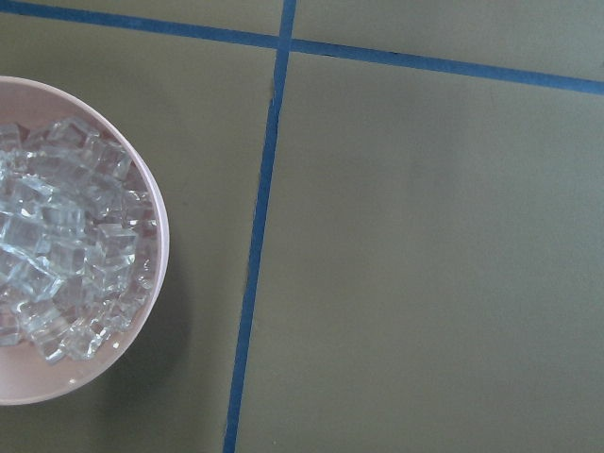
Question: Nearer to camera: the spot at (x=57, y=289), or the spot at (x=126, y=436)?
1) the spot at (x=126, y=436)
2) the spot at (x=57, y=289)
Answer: 2)

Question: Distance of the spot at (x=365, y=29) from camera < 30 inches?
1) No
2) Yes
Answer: 2)

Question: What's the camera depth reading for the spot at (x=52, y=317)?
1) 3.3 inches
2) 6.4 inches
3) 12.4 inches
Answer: 3)

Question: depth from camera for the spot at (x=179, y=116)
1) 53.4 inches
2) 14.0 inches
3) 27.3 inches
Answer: 2)

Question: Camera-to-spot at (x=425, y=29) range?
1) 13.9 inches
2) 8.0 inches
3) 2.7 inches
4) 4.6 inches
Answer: 1)

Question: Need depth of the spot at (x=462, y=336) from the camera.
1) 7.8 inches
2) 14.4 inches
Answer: 2)

